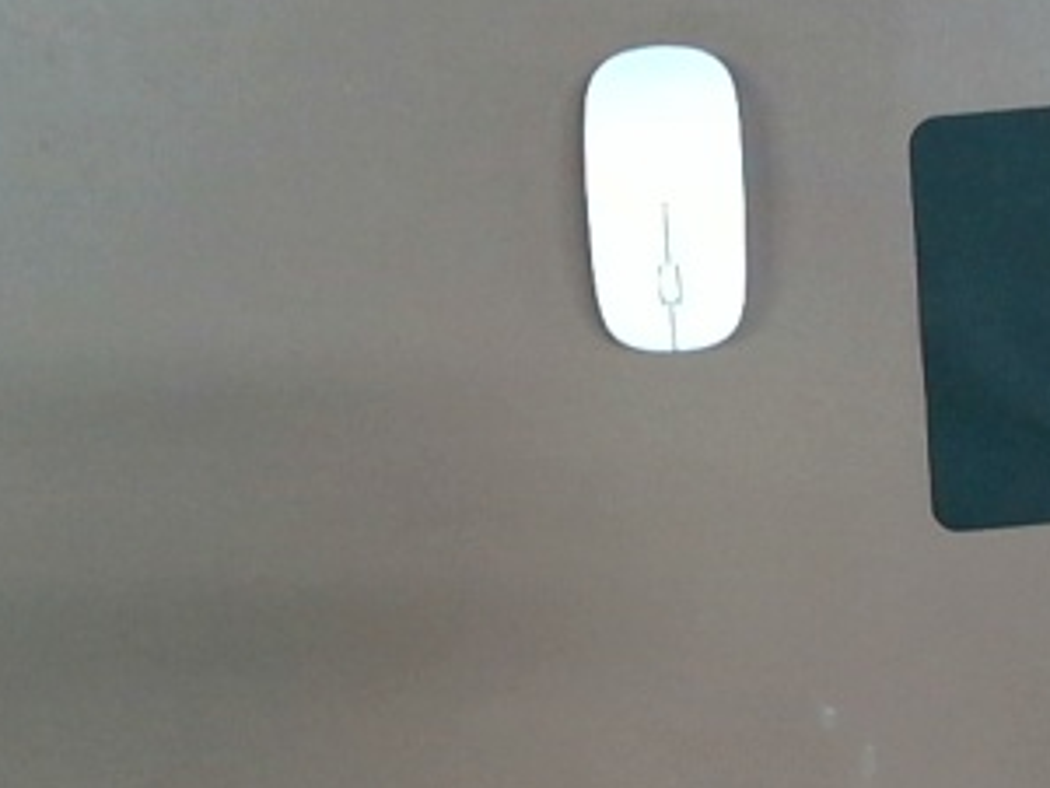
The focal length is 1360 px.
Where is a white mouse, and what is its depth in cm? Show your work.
Position in the image: (670, 225)
Edges: (665, 47), (665, 351)
Apparent span = 351 - 47 = 304 px
Actual span ~ 11.4 cm
Depth = focal length * actual span / apparent span = 1360 * 11.4 / 304 = 51.0 cm
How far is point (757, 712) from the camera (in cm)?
56.5
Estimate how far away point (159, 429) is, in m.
0.541
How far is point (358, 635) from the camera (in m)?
0.559
